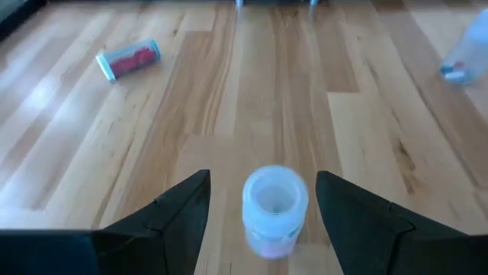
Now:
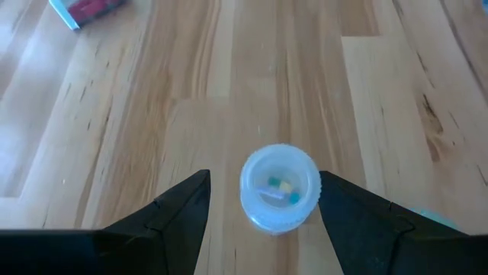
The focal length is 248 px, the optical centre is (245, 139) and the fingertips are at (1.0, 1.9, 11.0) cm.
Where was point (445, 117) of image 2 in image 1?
[417, 157]
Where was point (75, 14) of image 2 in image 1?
[114, 68]
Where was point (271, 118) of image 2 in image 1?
[267, 153]
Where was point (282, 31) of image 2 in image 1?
[279, 86]
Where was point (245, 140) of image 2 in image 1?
[245, 170]
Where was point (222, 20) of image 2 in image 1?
[230, 76]
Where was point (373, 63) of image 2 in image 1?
[353, 113]
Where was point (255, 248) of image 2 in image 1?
[250, 265]
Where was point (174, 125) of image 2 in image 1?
[184, 155]
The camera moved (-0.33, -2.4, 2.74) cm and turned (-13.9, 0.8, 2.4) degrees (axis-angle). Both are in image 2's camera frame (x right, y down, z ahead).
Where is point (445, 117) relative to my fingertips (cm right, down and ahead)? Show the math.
Same point in image 1: (417, 157)
Lens distortion: small
Corrected for the turn = (417, 157) rotated by (13.9, -0.8, -2.4) degrees = (414, 89)
Disparity in x = 414 - 445 = -31 px
Pixels from centre = 414 - 245 = 169 px
Depth = (focal length × move right - pixels from centre × move ahead) / disparity = (248 × (-0.33) - 169 × 2.74) / (-31) = (-81.84 - 463.06) / (-31) = -544.9 / (-31) = 17.6 cm
Right of the camera ≈ 14.4 cm
Down from the camera ≈ -1.6 cm
From the fingertips = (right, down, depth) - fingertips = (14.4, -1.6, 17.6) - (1.0, 1.9, 11.0) = (13.4, -3.5, 6.6) cm
If I closed now, would that point be between the fingertips? no
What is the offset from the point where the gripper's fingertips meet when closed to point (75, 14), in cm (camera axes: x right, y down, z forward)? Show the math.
Same point in image 1: (114, 68)
Lens distortion: small
Corrected for the turn = (114, 68) rotated by (13.9, -0.8, -2.4) degrees = (91, 2)
Disparity in x = 91 - 75 = 16 px
Pixels from centre = 91 - 245 = -154 px
Depth = (focal length × move right - pixels from centre × move ahead) / disparity = (248 × (-0.33) - (-154) × 2.74) / 16 = (-81.84 - (-421.96)) / 16 = 340.12 / 16 = 21.3 cm
Right of the camera ≈ -14.9 cm
Down from the camera ≈ -11.0 cm
From the fingertips = (right, down, depth) - fingertips = (-14.9, -11.0, 21.3) - (1.0, 1.9, 11.0) = (-15.9, -12.9, 10.3) cm
If I closed now, would that point be between the fingertips? no
